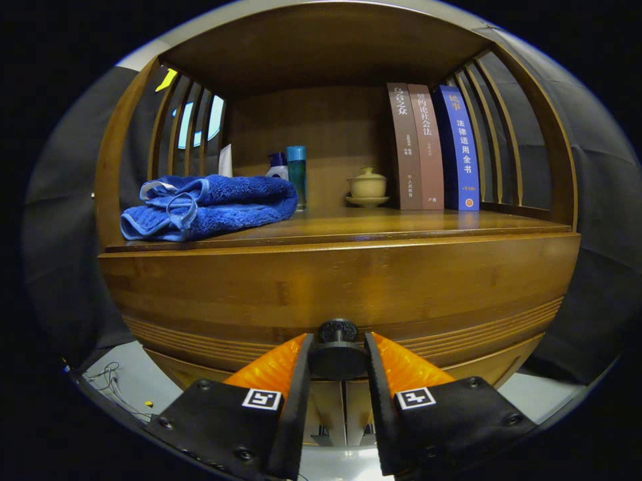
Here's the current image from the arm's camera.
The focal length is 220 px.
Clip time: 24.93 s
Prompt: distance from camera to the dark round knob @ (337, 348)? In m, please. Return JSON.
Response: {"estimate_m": 0.106}

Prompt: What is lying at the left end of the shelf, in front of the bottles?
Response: A folded blue towel

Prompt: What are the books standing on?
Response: They are standing on the shelf of a brown wooden cabinet.

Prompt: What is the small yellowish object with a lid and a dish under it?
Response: It is a small lidded cup on a saucer.

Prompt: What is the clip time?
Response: 24.93 s

